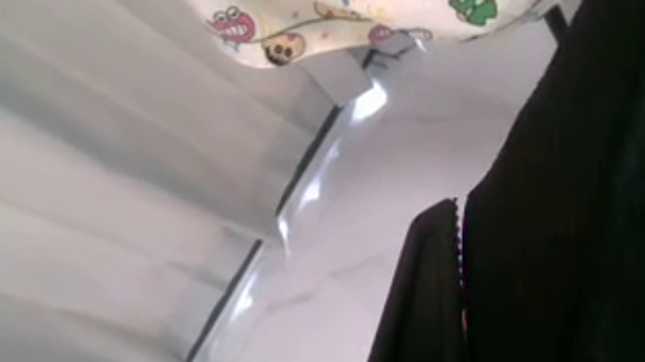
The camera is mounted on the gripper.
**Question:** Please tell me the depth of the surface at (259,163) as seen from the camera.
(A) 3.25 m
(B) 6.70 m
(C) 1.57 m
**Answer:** C

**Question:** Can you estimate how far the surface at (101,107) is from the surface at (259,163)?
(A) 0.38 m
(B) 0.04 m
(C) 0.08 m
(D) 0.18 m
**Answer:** A

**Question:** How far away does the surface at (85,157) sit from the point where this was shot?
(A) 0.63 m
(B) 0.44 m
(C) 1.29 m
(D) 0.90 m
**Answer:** C

